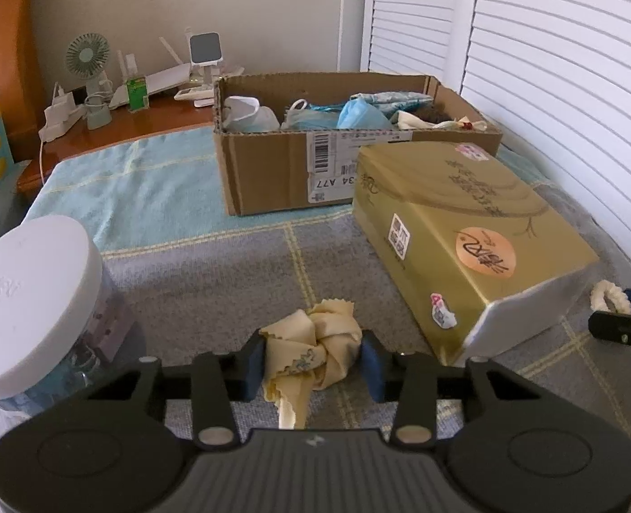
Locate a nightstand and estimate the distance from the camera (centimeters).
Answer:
[94, 135], 52.2 centimeters

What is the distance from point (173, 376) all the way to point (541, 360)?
0.613ft

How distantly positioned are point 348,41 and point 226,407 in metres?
0.97

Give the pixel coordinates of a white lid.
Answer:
(26,297)

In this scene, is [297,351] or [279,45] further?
[279,45]

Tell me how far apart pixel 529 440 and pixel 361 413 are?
100 mm

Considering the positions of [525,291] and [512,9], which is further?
[512,9]

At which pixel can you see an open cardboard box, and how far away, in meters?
[269,171], 0.218 meters

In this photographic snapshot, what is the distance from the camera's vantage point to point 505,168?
191mm

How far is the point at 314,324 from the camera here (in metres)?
0.14

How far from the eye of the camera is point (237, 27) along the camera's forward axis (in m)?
0.71

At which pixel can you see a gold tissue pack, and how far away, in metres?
[476,243], 0.135 metres

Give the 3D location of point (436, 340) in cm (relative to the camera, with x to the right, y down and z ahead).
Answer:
(5.9, 4.1, 15.2)

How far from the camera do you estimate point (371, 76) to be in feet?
1.01

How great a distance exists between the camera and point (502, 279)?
0.12 m

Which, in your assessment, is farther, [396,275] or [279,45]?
[279,45]

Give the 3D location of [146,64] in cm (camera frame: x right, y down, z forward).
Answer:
(-44.0, -50.2, 69.1)

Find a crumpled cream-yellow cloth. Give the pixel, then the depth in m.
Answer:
[312,346], 0.136 m

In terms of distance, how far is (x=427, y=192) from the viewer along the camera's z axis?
162 millimetres

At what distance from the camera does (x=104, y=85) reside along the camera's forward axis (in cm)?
55.1

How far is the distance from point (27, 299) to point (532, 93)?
0.50 meters

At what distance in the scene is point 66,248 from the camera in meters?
0.12
